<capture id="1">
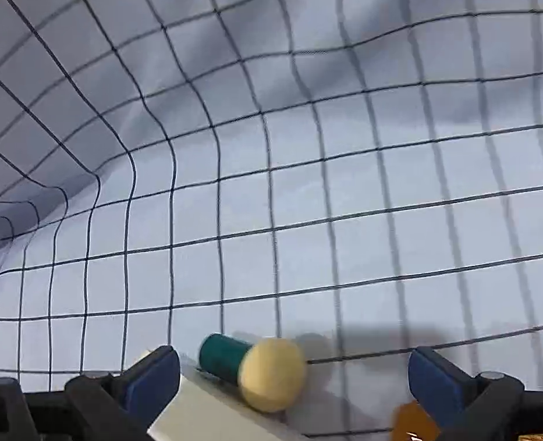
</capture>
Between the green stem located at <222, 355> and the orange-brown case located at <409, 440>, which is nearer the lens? orange-brown case
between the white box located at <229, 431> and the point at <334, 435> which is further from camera point at <334, 435>
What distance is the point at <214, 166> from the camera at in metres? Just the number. 0.291
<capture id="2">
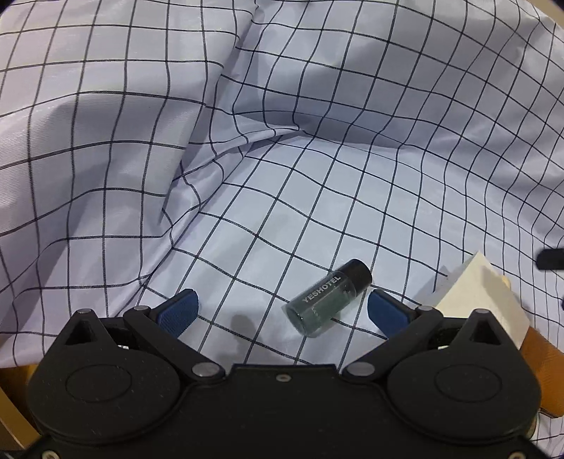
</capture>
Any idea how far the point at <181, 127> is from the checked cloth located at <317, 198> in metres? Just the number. 0.142
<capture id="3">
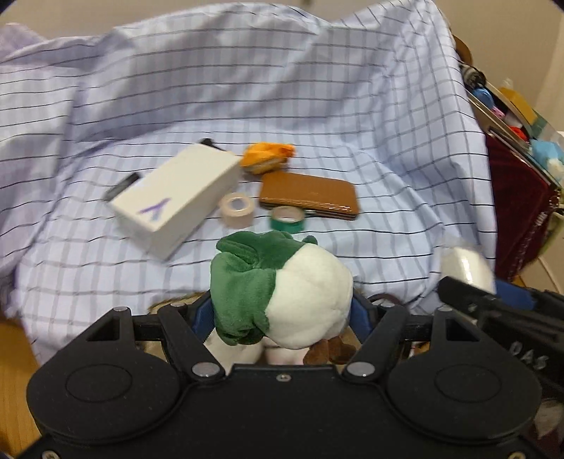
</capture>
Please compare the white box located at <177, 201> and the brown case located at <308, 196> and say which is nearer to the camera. white box
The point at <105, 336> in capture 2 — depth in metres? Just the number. 0.066
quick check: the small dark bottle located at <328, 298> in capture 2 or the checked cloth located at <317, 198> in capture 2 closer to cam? small dark bottle
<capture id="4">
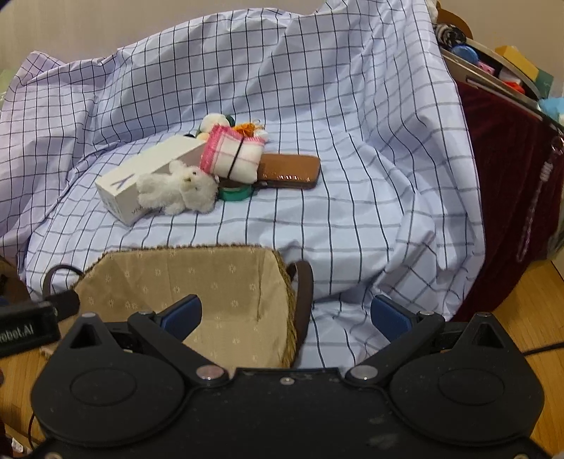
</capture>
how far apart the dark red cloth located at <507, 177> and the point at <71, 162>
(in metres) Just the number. 0.768
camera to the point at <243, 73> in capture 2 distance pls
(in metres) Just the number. 0.249
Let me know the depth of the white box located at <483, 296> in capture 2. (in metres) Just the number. 0.136
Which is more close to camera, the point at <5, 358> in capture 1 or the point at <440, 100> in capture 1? point at <440, 100> in capture 1
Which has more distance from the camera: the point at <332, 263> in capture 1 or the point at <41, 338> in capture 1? point at <41, 338> in capture 1
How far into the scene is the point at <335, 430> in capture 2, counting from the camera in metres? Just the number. 0.040
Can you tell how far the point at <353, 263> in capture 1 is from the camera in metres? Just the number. 0.243
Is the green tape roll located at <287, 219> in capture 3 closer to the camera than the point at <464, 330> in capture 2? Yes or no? no
